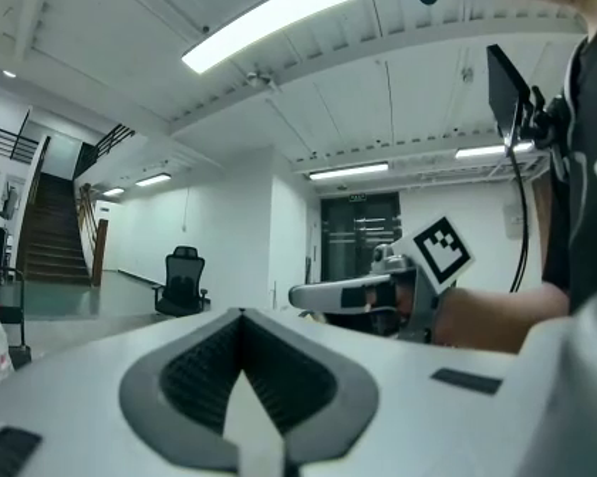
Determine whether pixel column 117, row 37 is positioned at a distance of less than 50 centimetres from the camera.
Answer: No.
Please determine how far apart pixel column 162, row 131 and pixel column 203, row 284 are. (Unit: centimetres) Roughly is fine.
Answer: Approximately 253 centimetres.
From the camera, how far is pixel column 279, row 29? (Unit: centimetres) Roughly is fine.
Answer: Approximately 92 centimetres.
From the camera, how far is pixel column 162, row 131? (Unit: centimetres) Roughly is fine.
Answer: Approximately 221 centimetres.
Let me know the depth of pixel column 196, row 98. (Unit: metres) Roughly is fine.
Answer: Approximately 1.90 metres.
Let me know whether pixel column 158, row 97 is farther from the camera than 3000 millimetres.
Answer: No.
